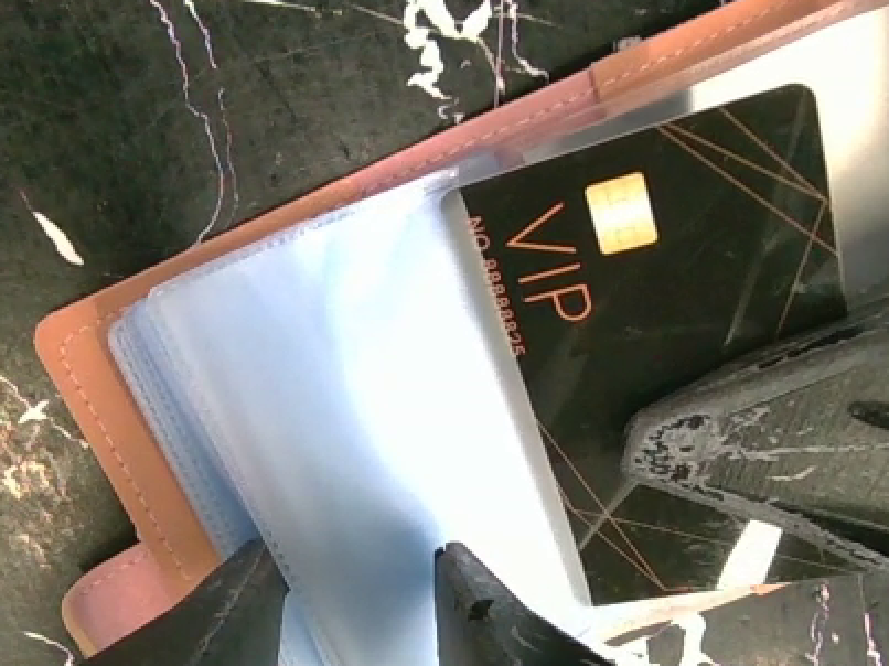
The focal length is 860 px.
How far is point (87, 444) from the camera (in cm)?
14.7
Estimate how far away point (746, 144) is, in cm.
12.8
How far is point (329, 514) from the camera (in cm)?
14.7
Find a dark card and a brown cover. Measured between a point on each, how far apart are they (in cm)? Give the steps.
Dark card: pixel (654, 254), depth ≈ 13.5 cm
Brown cover: pixel (173, 559), depth ≈ 15.2 cm
Gap in the image plane ≈ 9.4 cm
Depth gap = 15.2 - 13.5 = 1.7 cm
Distance = √(gap in the image plane² + depth gap²) = √(9.4² + 1.7²) = 9.6 cm
